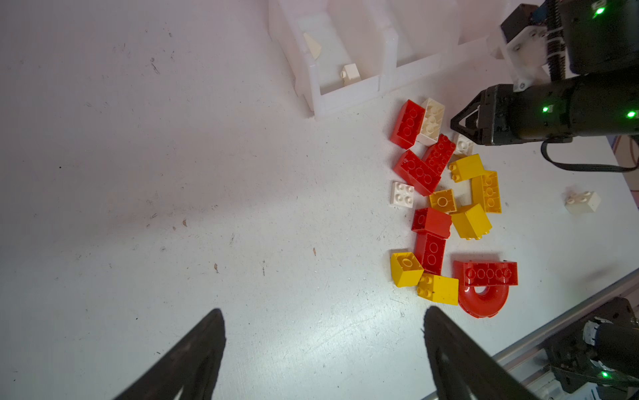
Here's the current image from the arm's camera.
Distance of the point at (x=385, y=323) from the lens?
0.306 m.
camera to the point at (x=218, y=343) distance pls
0.089 m from the camera.
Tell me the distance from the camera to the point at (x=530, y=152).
Looks like 0.415 m.
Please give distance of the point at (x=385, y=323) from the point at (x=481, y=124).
Looks like 0.277 m.
